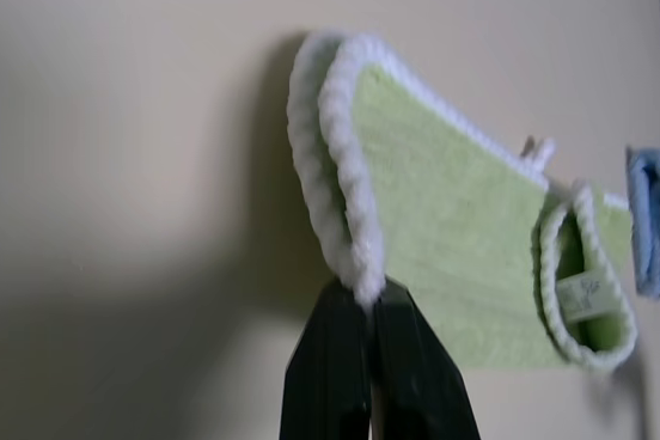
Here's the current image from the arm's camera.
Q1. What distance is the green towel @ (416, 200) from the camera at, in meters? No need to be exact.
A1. 0.19

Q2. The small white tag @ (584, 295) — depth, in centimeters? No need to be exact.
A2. 30

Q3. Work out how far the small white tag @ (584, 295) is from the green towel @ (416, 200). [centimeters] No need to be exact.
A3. 17

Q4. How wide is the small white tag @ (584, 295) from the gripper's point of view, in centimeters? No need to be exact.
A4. 3

